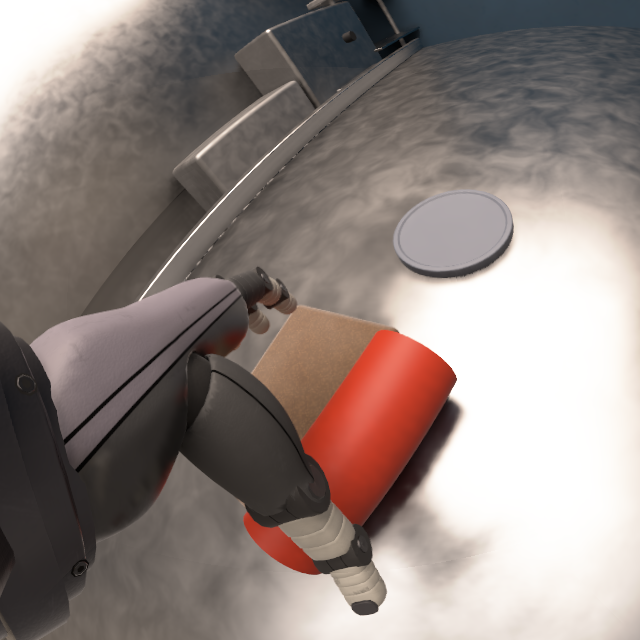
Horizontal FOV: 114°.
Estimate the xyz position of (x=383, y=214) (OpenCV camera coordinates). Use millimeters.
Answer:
(74, -123, 358)

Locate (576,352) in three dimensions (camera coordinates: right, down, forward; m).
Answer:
(0.167, 0.021, 0.163)

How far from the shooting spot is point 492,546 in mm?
128

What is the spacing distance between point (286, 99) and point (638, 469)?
134.7cm

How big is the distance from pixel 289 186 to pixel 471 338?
0.472 meters

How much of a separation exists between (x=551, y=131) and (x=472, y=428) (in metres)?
0.391

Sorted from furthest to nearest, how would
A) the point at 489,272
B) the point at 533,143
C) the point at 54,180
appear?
1. the point at 54,180
2. the point at 533,143
3. the point at 489,272

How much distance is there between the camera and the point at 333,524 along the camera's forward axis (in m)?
0.088

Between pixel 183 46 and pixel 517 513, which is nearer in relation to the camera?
pixel 517 513

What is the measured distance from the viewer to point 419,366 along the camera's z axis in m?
0.164

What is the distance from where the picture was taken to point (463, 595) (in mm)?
118

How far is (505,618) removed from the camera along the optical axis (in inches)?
3.81

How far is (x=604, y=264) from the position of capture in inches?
7.00

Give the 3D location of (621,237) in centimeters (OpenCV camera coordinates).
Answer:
(25.0, -6.8, 17.7)

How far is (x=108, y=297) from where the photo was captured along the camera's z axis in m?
1.084

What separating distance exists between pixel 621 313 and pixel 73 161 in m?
1.392

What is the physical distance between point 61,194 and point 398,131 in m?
1.103

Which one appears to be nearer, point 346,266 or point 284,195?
point 346,266

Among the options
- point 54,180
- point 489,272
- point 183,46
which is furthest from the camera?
point 183,46

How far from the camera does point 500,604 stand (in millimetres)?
104

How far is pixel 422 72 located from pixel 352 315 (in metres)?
0.853

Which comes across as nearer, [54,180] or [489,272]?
[489,272]

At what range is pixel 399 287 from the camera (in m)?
0.279
